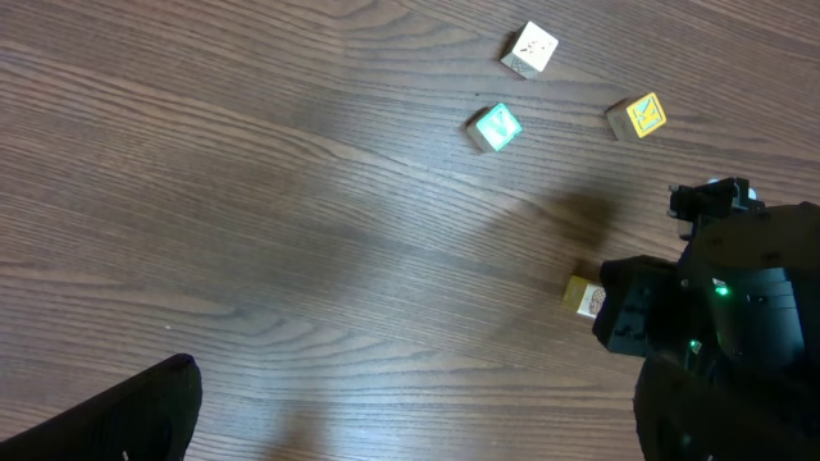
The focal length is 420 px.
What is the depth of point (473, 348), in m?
0.398
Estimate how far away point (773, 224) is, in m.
0.190
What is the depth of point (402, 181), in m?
0.367
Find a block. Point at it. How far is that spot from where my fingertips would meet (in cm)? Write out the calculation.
Where the fingertips would meet: at (407, 378), depth: about 9.5 cm
Block: at (528, 55), depth: about 33.7 cm
Forward = object depth - fingertip depth = 33.7 - 9.5 = 24.2 cm
Right of the fingertips: about 9.6 cm
Down from the fingertips: about -17.6 cm
Total distance = sqrt(forward^2 + right^2 + down^2) = sqrt(24.2^2 + 9.6^2 + (-17.6)^2) = 31.4 cm
